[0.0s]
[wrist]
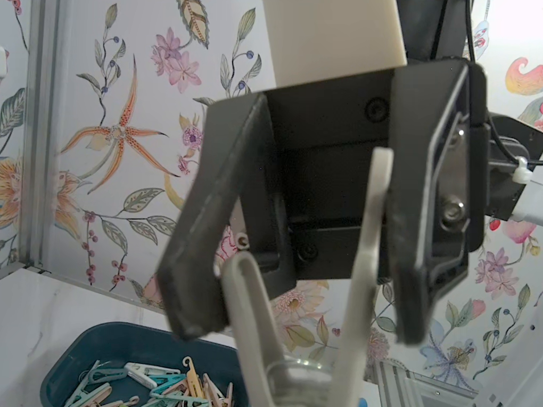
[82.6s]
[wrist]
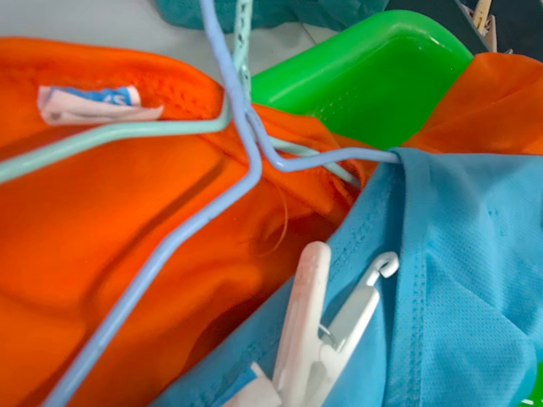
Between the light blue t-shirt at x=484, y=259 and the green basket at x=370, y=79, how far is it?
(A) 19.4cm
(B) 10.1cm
B
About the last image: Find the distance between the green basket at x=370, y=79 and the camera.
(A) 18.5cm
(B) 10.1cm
A
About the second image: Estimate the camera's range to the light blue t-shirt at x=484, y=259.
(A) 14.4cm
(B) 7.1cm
A
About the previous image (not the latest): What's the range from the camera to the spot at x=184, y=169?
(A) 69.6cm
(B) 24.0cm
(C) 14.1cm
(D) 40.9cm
A
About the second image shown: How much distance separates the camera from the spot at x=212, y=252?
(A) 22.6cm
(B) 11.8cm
B
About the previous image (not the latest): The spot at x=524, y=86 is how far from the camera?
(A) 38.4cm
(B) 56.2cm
B
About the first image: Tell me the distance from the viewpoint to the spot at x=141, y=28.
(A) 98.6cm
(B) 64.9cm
B
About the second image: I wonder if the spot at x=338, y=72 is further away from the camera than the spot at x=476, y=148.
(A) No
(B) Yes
A
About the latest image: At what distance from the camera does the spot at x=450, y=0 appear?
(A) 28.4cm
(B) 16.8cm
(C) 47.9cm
A
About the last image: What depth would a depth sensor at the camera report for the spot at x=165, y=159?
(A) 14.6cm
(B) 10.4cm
B
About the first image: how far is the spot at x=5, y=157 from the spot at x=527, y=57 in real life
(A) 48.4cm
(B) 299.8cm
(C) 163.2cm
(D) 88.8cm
D
